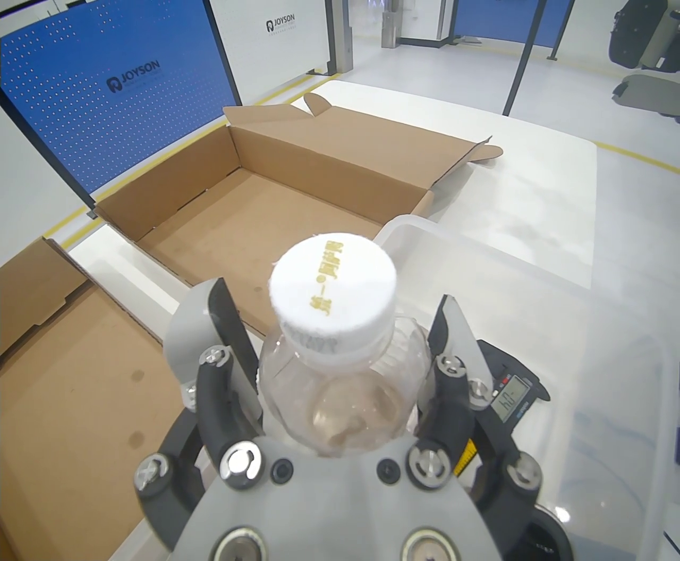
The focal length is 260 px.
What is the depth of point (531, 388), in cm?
20.1
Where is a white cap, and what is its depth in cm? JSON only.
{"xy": [333, 285], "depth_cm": 7.4}
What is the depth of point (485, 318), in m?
0.212
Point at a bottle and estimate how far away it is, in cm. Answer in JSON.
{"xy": [343, 367], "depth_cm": 8.2}
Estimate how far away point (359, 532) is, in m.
0.049
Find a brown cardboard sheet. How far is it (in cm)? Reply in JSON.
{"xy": [91, 398], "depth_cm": 22.3}
